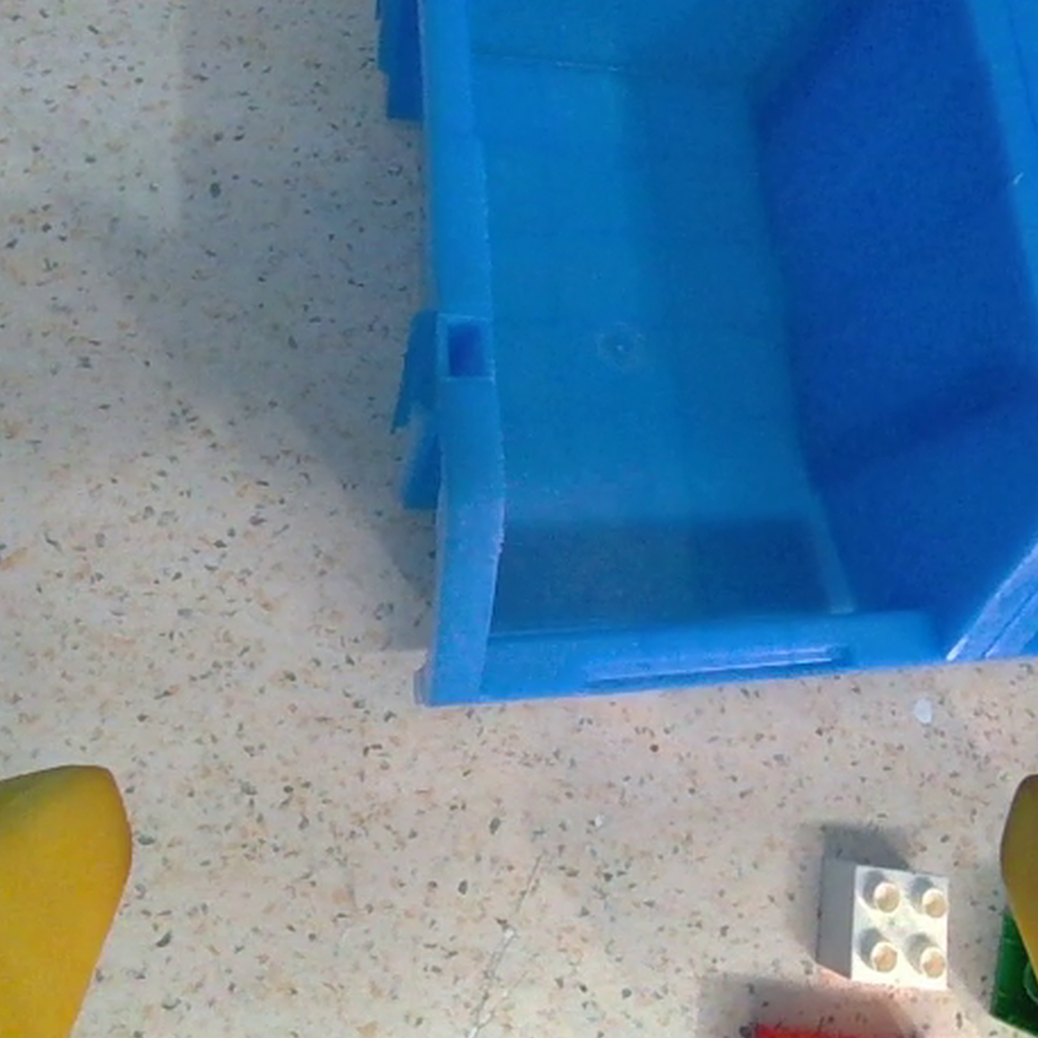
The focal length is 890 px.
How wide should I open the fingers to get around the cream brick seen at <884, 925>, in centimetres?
3.5 centimetres
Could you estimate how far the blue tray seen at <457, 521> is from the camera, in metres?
0.165 metres
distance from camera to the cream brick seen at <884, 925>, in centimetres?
25.6 centimetres
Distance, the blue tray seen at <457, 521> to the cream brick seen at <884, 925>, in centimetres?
19.0 centimetres
